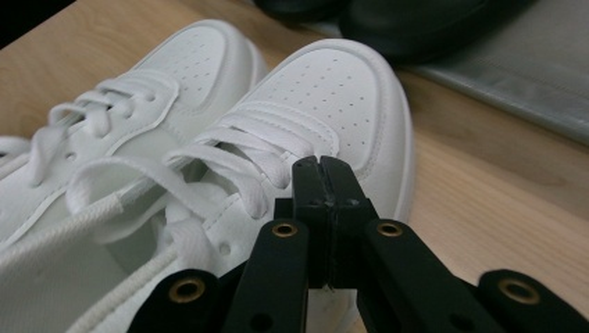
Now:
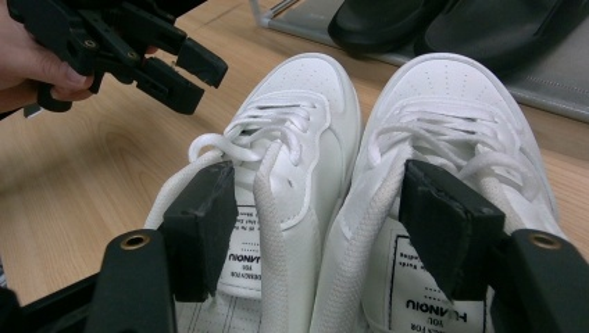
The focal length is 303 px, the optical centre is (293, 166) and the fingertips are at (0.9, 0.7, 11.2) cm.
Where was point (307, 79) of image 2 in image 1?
[185, 57]
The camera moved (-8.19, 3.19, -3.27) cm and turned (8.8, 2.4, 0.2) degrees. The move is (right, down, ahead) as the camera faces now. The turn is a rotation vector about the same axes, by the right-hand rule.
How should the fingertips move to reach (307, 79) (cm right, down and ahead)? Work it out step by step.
Match in image 1: (185, 57)
Lens distortion: small
Corrected for the turn = (185, 57) rotated by (-8.8, -2.4, -0.2) degrees = (175, 106)
Parallax in x = 175 − 307 = -132 px
Pixels from centre = 175 − 293 = -118 px
Depth = (focal length × move right − pixels from centre × move ahead) / parallax = (303 × (-8.19) − (-118) × (-3.27)) / (-132) = (-2481.57 − 385.86) / (-132) = -2867.43 / (-132) = 21.7 cm
Right of the camera = (x − centre x) × depth / focal length = (307 − 293) × 21.7 / 303 = 1.0 cm
Down from the camera = (y − centre y) × depth / focal length = (79 − 166) × 21.7 / 303 = -6.2 cm
From the fingertips = (right, down, depth) − fingertips = (1.0, -6.2, 21.7) − (0.9, 0.7, 11.2) = (0.1, -6.9, 10.5) cm
Between the fingers? no
